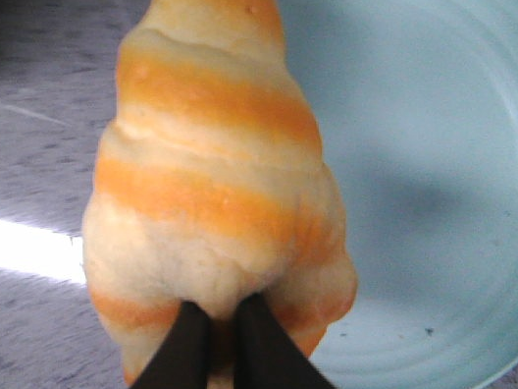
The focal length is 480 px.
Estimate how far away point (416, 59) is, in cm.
22.5
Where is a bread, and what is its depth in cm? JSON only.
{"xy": [215, 205], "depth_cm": 10.1}
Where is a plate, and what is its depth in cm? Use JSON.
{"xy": [413, 67], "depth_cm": 22.6}
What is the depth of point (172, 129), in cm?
10.5
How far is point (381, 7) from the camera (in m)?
0.219
